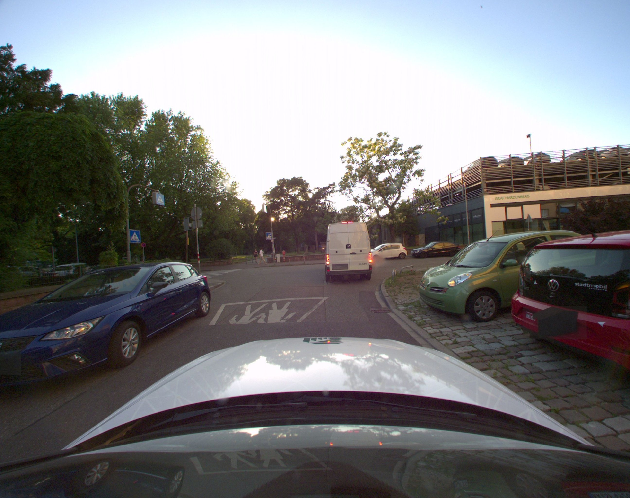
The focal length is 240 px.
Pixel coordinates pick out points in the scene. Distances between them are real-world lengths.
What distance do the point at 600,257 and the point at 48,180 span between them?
35.0 feet

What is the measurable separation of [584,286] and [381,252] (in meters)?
19.9

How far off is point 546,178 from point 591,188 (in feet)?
19.5

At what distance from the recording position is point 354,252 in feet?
32.0

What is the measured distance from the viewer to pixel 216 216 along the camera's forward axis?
27827mm

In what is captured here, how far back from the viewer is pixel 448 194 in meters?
31.3

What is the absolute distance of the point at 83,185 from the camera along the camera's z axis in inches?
258

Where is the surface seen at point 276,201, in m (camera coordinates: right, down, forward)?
(-7.45, -7.94, 41.45)

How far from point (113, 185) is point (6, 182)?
78.6 inches

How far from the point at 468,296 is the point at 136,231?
1760 centimetres

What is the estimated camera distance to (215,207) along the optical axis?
29651 millimetres

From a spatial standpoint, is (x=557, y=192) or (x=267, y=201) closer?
(x=557, y=192)

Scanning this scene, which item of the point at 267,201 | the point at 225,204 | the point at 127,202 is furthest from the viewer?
the point at 267,201

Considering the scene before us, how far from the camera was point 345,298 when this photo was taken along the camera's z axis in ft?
23.7

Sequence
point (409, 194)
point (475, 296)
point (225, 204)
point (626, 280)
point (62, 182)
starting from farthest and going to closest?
point (225, 204), point (409, 194), point (62, 182), point (475, 296), point (626, 280)

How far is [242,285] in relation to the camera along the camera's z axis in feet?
35.5

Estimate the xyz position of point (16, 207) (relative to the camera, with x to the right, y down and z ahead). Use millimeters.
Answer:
(-7555, -987, 5875)

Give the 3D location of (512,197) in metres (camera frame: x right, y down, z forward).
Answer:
(20.07, -5.18, 24.44)

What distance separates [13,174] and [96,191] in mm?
1535

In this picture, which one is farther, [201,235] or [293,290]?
[201,235]

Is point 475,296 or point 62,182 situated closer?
point 475,296

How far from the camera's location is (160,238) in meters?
31.8

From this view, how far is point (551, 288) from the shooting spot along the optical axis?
2.77 meters
